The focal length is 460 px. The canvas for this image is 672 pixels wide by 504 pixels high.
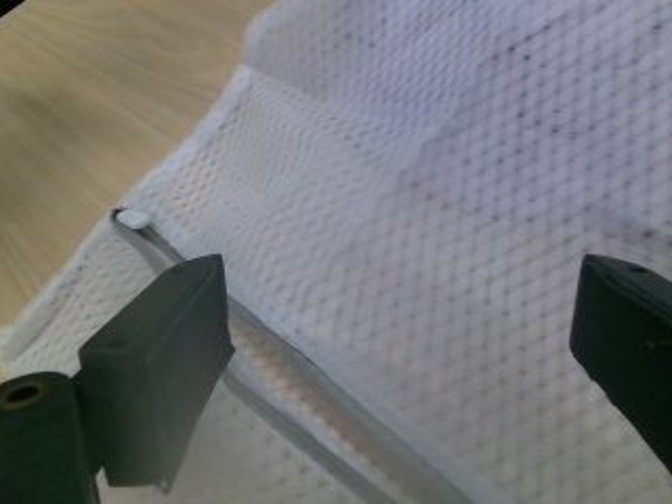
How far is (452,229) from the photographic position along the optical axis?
0.604 feet

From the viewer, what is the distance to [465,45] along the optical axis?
0.652 feet

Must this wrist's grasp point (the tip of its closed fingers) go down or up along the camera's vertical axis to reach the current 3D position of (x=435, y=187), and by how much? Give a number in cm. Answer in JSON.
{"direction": "up", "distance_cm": 3.4}

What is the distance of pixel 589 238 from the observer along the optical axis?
164mm

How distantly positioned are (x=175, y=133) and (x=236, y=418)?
0.170 metres

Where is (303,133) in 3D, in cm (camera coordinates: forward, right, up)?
(23.5, -1.6, 6.1)

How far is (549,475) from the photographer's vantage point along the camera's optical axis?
0.139 meters

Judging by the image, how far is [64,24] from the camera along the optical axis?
35.8cm

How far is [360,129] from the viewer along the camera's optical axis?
0.224 metres

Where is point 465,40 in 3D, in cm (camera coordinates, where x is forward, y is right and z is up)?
(19.9, 5.8, 9.4)

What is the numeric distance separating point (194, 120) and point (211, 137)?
20mm

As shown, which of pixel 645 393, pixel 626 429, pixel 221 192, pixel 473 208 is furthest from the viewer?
pixel 221 192

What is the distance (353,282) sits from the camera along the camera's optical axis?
0.607 feet

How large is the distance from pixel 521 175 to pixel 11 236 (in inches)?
10.52

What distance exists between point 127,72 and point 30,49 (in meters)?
0.107

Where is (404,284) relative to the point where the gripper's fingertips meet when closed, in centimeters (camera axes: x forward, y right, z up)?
(6.7, 1.3, -0.6)

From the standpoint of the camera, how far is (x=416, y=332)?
16.9 cm

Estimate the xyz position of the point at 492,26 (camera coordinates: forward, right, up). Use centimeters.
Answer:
(19.1, 6.7, 9.7)

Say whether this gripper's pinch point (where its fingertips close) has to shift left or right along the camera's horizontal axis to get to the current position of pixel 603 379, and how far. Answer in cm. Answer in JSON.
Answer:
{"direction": "right", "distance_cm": 3.7}

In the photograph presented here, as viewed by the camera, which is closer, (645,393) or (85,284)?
(645,393)

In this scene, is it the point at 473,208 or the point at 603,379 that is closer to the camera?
the point at 603,379

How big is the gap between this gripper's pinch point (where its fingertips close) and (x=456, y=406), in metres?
0.069

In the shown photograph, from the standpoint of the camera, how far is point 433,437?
0.153m

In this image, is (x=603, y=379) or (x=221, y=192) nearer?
(x=603, y=379)

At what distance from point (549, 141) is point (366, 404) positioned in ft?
0.402

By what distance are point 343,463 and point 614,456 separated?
0.087 metres

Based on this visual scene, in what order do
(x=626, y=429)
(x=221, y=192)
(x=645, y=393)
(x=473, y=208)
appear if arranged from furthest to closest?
(x=221, y=192)
(x=473, y=208)
(x=626, y=429)
(x=645, y=393)
